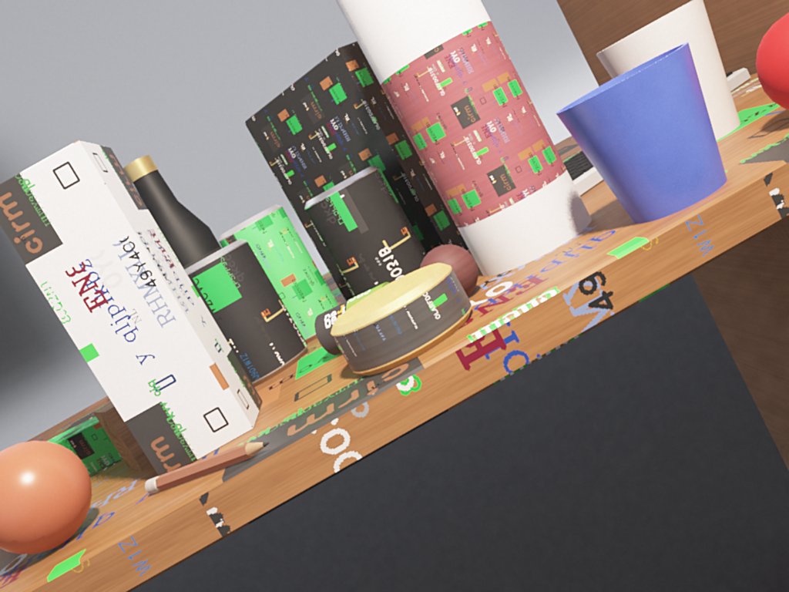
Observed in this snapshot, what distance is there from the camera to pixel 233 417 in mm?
504

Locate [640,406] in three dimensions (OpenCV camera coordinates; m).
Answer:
(0.733, 0.329, 2.375)

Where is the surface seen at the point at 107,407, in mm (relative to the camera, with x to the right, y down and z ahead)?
(-210, 81, 583)

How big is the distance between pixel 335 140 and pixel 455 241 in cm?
14.7

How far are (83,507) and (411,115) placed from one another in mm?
326

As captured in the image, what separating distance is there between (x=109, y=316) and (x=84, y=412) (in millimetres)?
837

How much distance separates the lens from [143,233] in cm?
50.5

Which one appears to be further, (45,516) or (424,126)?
(424,126)

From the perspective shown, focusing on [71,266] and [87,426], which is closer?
[71,266]

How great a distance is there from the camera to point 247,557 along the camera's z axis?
2.90 meters

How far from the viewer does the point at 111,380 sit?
496 millimetres

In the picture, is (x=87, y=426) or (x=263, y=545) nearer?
(x=87, y=426)

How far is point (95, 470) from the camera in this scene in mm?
664

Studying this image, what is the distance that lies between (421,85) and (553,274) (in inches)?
6.23

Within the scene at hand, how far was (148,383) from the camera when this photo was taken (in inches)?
19.59

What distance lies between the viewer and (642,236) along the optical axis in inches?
17.65

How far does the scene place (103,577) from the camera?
0.43 m

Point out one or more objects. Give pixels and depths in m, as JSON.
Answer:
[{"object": "ball", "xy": [41, 496], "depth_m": 0.458}, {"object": "pencil", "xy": [204, 466], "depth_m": 0.454}]
